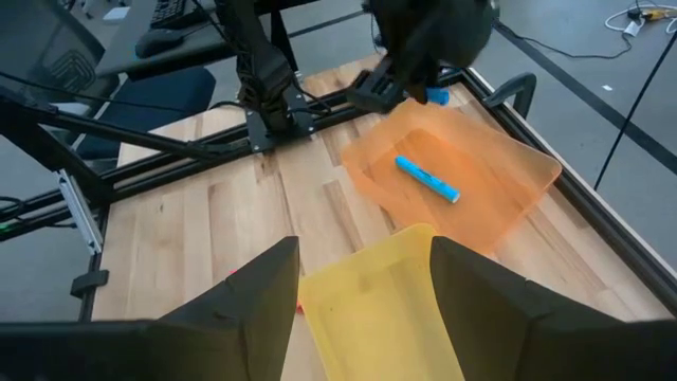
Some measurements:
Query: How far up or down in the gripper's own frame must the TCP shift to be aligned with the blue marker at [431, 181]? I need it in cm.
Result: The gripper should go 11.3 cm down.
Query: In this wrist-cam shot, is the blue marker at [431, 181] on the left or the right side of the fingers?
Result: Looks like right.
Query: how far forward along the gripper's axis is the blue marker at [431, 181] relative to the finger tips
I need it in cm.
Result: Estimated 40.0 cm.
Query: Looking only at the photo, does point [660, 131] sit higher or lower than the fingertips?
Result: In the photo, point [660, 131] appears higher than the fingertips.
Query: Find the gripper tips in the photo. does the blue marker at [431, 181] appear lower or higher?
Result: The blue marker at [431, 181] is higher in the photo.
